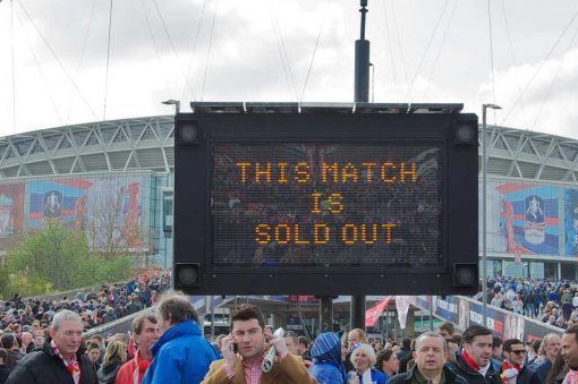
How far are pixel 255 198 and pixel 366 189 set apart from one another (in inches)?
51.1

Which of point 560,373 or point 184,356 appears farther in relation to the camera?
point 560,373

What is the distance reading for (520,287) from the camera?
5311 centimetres

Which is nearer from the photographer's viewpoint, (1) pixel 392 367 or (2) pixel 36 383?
(2) pixel 36 383

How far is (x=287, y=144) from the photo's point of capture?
37.9 feet

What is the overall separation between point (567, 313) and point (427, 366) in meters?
31.2

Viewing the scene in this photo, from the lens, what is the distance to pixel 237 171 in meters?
11.5

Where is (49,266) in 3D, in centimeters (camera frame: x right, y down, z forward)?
(-1724, 539, 7138)

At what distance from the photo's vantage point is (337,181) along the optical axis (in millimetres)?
11483

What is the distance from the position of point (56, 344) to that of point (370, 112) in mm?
5708

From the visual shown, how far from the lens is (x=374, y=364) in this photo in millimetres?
10792

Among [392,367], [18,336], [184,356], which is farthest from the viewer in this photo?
[18,336]

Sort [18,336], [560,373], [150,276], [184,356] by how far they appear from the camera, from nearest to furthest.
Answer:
[184,356] < [560,373] < [18,336] < [150,276]

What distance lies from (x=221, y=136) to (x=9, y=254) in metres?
68.4

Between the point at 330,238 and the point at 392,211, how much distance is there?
2.60ft

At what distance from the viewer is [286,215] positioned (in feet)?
37.6

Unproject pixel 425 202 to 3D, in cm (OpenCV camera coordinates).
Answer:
(159, 12, 1142)

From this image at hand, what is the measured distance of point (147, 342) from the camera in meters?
7.95

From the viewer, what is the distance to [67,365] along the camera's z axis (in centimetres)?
701

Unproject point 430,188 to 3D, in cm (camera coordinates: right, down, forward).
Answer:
(165, -4, 1145)

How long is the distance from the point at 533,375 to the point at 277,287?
3019 mm

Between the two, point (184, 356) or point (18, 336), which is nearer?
point (184, 356)

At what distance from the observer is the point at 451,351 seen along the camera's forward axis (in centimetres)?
977
